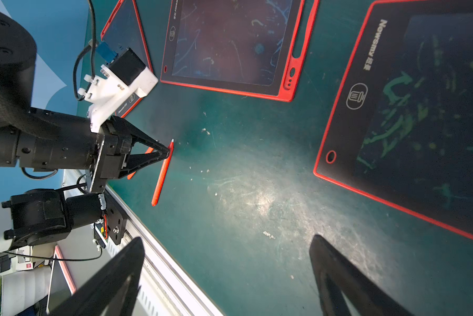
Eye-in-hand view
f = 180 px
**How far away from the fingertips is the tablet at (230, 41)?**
22.3 cm

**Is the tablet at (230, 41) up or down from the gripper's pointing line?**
up

